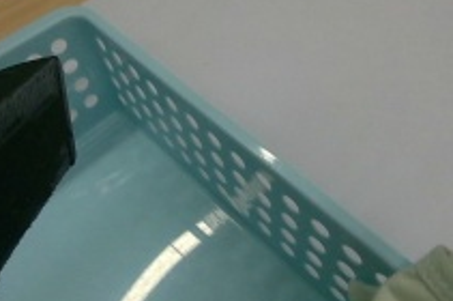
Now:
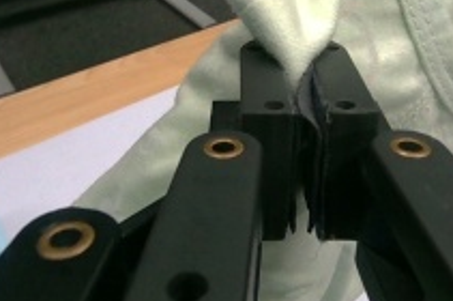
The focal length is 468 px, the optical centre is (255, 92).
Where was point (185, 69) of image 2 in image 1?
out of view
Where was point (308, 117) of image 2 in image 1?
moved
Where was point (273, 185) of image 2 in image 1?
moved
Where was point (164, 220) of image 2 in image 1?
on the gripper
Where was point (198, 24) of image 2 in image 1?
out of view
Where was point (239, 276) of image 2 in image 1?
on the gripper
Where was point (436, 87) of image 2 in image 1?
out of view
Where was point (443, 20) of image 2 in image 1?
out of view
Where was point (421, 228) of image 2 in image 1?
on the gripper
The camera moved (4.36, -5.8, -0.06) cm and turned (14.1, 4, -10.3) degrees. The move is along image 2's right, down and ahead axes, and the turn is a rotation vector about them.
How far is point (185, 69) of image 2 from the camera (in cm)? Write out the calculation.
Match in image 1: out of view, so can't triangulate
Estimated depth ≈ 53.4 cm
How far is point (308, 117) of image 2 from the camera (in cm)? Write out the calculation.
Match in image 1: it moved, so can't triangulate
Estimated depth ≈ 9.2 cm
